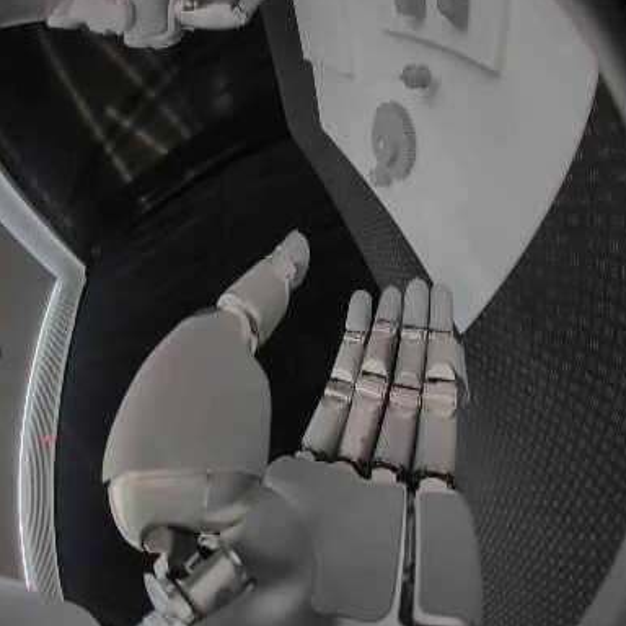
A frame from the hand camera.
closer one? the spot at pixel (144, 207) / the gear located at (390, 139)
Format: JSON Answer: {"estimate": "gear located at (390, 139)"}
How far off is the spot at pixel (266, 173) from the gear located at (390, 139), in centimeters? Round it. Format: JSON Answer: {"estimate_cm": 136}
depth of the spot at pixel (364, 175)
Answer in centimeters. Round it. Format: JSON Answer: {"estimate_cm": 29}
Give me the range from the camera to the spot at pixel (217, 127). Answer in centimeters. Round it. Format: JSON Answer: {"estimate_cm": 125}
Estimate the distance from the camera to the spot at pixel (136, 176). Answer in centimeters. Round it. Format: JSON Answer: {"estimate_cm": 123}
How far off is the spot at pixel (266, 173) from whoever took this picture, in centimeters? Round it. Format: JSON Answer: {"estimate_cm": 134}
